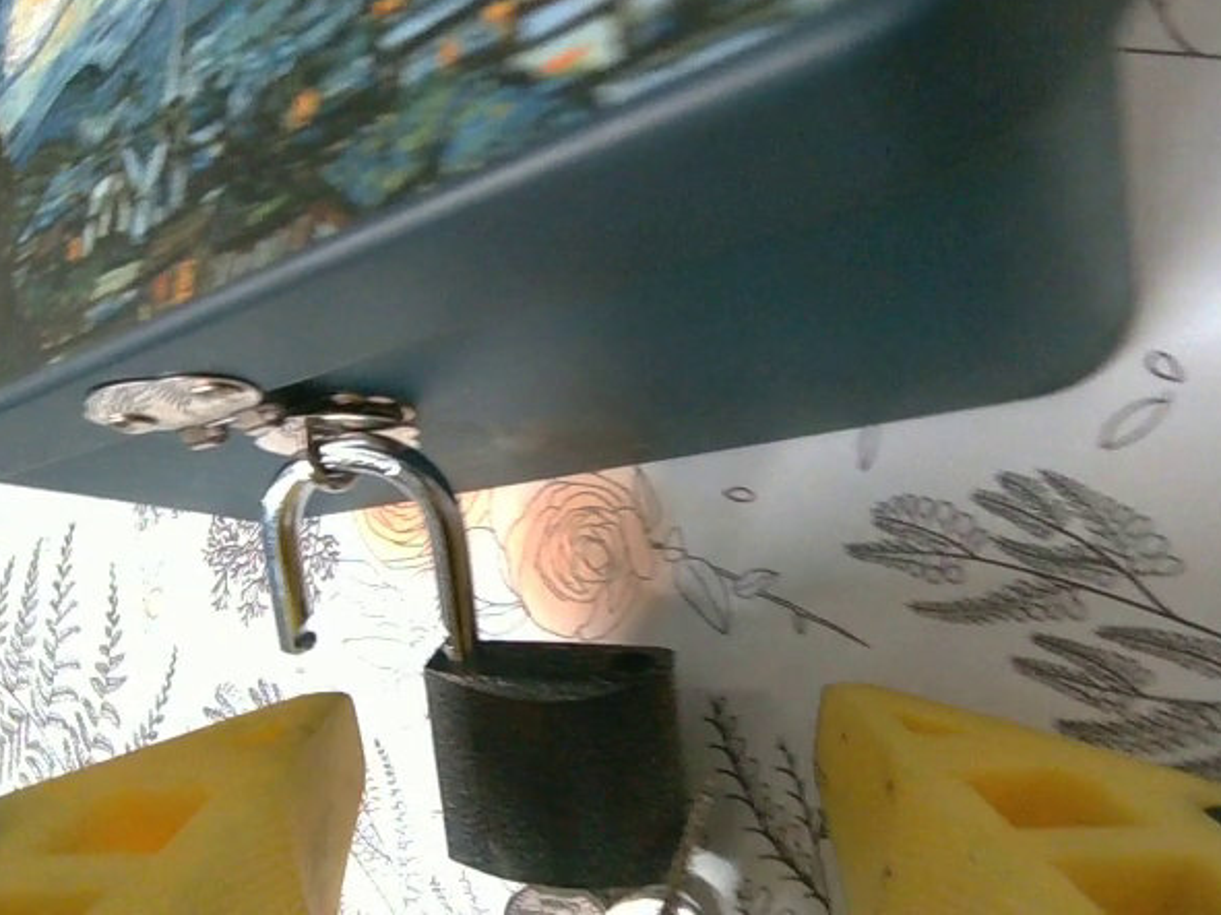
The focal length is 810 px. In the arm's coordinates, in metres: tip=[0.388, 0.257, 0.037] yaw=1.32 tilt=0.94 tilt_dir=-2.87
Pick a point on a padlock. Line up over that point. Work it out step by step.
Padlock: pixel (552, 750)
Spot straight below the gripper: (588, 726)
Offset right in the picture ≈ -0.003 m
Offset up in the picture ≈ -0.003 m
Picture right, in the arm's axes = (cos(yaw), sin(yaw)) = (cos(1.32), sin(1.32)) = (0.248, 0.969)
Picture up, in the arm's axes = (-sin(yaw), cos(yaw)) = (-0.969, 0.248)
Move = offset right · picture right + offset up · picture up = -0.003 · (0.248, 0.969) + (-0.003) · (-0.969, 0.248) = (0.002, -0.004) m
Target = tip + move = (0.388, 0.257) + (0.002, -0.004) = (0.390, 0.253) m
Length of the move = √(0.002² + (-0.004)²) = 0.004 m
Already lined up (within 0.02 m)? 0.004 < 0.02, so yes
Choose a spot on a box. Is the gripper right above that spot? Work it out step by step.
Box: pixel (635, 234)
Spot straight below the gripper: (588, 726)
Offset right in the picture ≈ 0.034 m
Offset up in the picture ≈ 0.029 m
Picture right, in the arm's axes = (cos(yaw), sin(yaw)) = (cos(1.32), sin(1.32)) = (0.248, 0.969)
Picture up, in the arm's axes = (-sin(yaw), cos(yaw)) = (-0.969, 0.248)
Move = offset right · picture right + offset up · picture up = 0.034 · (0.248, 0.969) + 0.029 · (-0.969, 0.248) = (-0.020, 0.040) m
Target = tip + move = (0.388, 0.257) + (-0.020, 0.040) = (0.368, 0.297) m
Length of the move = √((-0.020)² + 0.040²) = 0.045 m
Lined up (within 0.02 m)? 0.045 ≥ 0.02, so no
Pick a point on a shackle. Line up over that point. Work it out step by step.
Shackle: pixel (358, 523)
Spot straight below the gripper: (588, 726)
Offset right in the picture ≈ -0.068 m
Offset up in the picture ≈ 0.036 m
Picture right, in the arm's axes = (cos(yaw), sin(yaw)) = (cos(1.32), sin(1.32)) = (0.248, 0.969)
Picture up, in the arm's axes = (-sin(yaw), cos(yaw)) = (-0.969, 0.248)
Move = offset right · picture right + offset up · picture up = -0.068 · (0.248, 0.969) + 0.036 · (-0.969, 0.248) = (-0.052, -0.057) m
Target = tip + move = (0.388, 0.257) + (-0.052, -0.057) = (0.336, 0.200) m
Length of the move = √((-0.052)² + (-0.057)²) = 0.077 m
Already lined up (within 0.02 m)? 0.077 ≥ 0.02, so no
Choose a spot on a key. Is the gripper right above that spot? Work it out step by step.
Key: pixel (682, 878)
Spot straight below the gripper: (588, 726)
Offset right in the picture ≈ 0.001 m
Offset up in the picture ≈ -0.019 m
Picture right, in the arm's axes = (cos(yaw), sin(yaw)) = (cos(1.32), sin(1.32)) = (0.248, 0.969)
Picture up, in the arm's axes = (-sin(yaw), cos(yaw)) = (-0.969, 0.248)
Move = offset right · picture right + offset up · picture up = 0.001 · (0.248, 0.969) + (-0.019) · (-0.969, 0.248) = (0.019, -0.004) m
Target = tip + move = (0.388, 0.257) + (0.019, -0.004) = (0.407, 0.253) m
Length of the move = √(0.019² + (-0.004)²) = 0.019 m
Lined up (within 0.02 m)? 0.019 < 0.02, so yes
